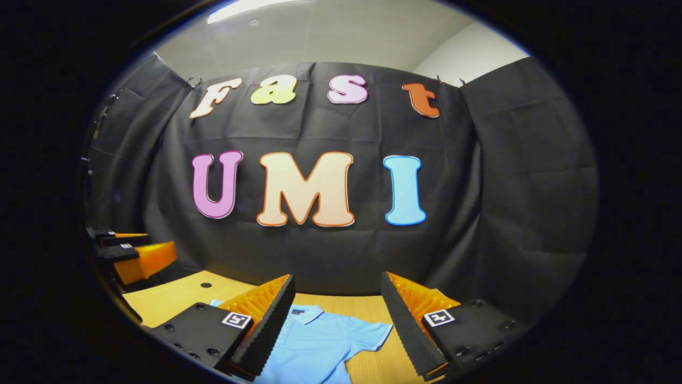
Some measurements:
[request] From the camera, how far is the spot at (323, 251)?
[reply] About 23.7 inches
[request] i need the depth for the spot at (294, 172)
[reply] About 25.0 inches
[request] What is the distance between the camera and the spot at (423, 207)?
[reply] About 25.8 inches
